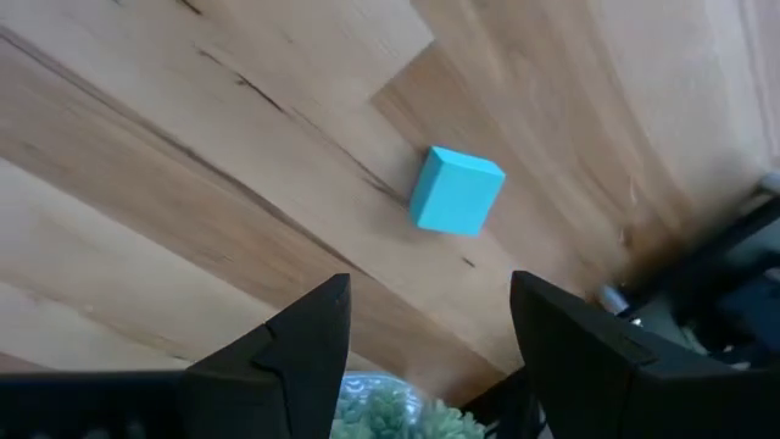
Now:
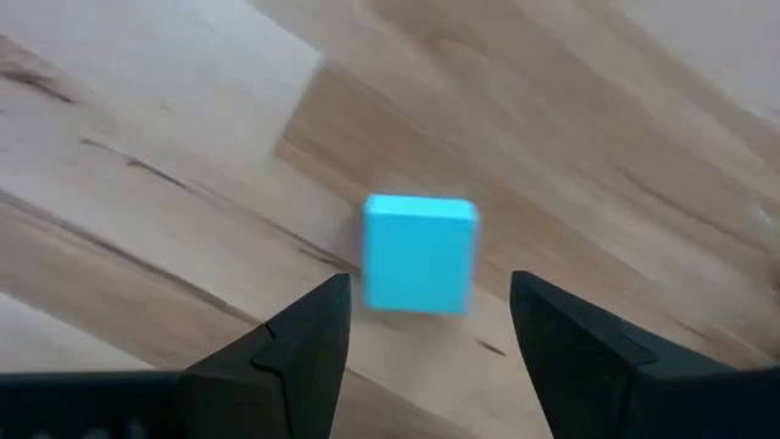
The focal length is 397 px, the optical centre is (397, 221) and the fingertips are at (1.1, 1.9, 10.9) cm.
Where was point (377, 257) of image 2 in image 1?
[434, 193]
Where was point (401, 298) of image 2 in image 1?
[441, 221]
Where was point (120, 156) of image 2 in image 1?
[231, 73]
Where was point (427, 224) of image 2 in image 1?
[478, 175]
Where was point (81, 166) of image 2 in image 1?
[187, 74]
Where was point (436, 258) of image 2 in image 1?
[474, 198]
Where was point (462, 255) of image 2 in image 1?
[488, 198]
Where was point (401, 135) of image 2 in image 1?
[466, 108]
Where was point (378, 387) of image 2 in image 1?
[380, 285]
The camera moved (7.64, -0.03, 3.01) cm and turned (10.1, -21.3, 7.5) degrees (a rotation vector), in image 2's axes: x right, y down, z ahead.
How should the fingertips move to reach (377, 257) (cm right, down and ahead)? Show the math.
In image 1: (434, 193)
Lens distortion: small
Without the rotation = (434, 193) rotated by (-10.1, 21.3, -7.5) degrees = (596, 249)
Disparity in x = 596 - 377 = 219 px
Pixels from centre = 596 - 397 = 199 px
Depth = (focal length × move right - pixels from centre × move ahead) / disparity = (397 × 7.64 - 199 × 3.01) / 219 = (3033.08 - 598.99) / 219 = 2434.09 / 219 = 11.1 cm
Right of the camera = (x - centre x) × depth / focal length = (377 - 397) × 11.1 / 397 = -0.6 cm
Down from the camera = (y - centre y) × depth / focal length = (257 - 221) × 11.1 / 397 = 1.0 cm
Offset = (right, down, depth) - fingertips = (-0.6, 1.0, 11.1) - (1.1, 1.9, 10.9) = (-1.7, -0.9, 0.2) cm
Would the fingertips close on that exact spot? yes
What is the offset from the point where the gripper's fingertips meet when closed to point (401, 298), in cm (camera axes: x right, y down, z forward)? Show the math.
In image 1: (441, 221)
Lens distortion: small
Without the rotation = (441, 221) rotated by (-10.1, 21.3, -7.5) degrees = (611, 279)
Disparity in x = 611 - 401 = 210 px
Pixels from centre = 611 - 397 = 214 px
Depth = (focal length × move right - pixels from centre × move ahead) / disparity = (397 × 7.64 - 214 × 3.01) / 210 = (3033.08 - 644.14) / 210 = 2388.94 / 210 = 11.4 cm
Right of the camera = (x - centre x) × depth / focal length = (401 - 397) × 11.4 / 397 = 0.1 cm
Down from the camera = (y - centre y) × depth / focal length = (298 - 221) × 11.4 / 397 = 2.2 cm
Offset = (right, down, depth) - fingertips = (0.1, 2.2, 11.4) - (1.1, 1.9, 10.9) = (-1.0, 0.3, 0.5) cm
Would the fingertips close on that exact spot? yes
